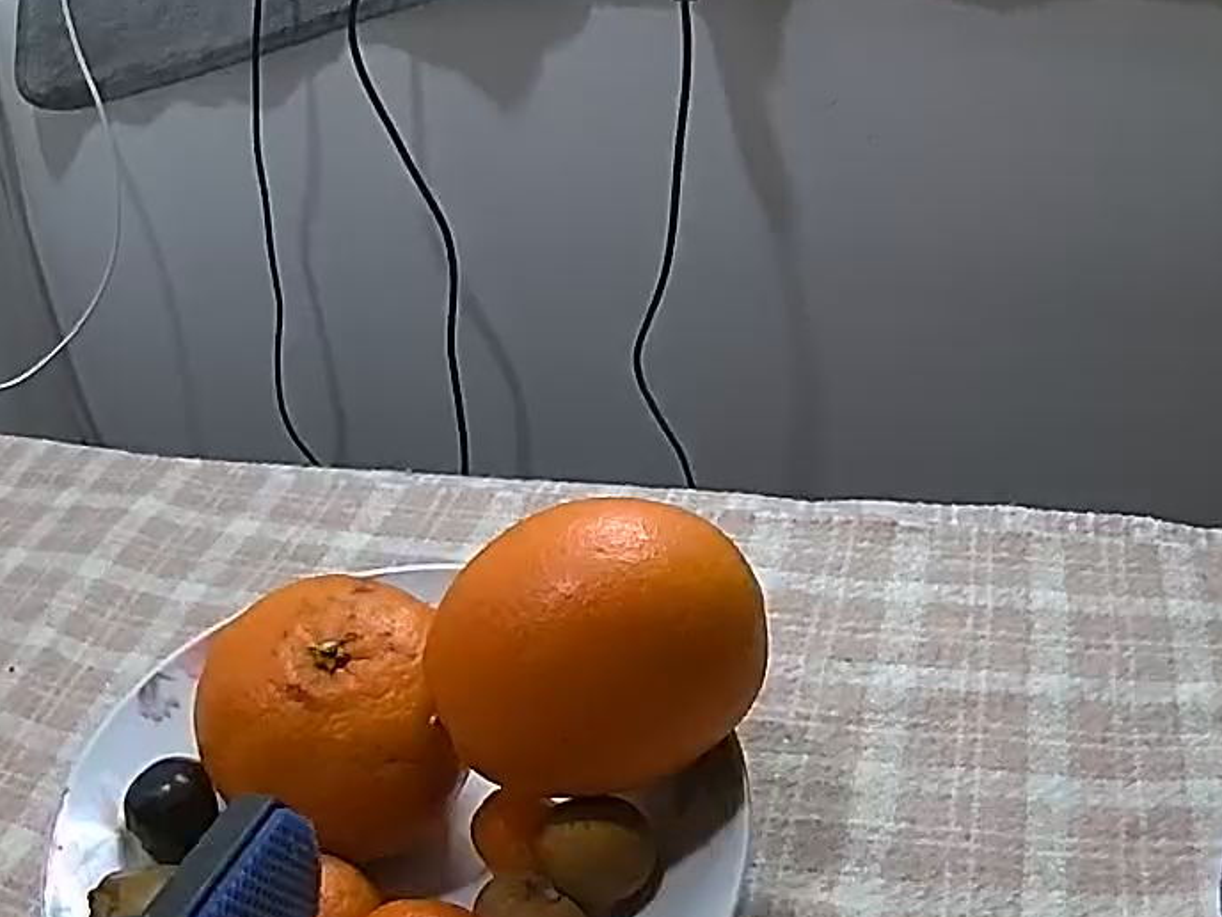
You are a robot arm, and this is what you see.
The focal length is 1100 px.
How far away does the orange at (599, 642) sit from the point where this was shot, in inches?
8.6 in
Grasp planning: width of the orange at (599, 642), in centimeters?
7.3 cm
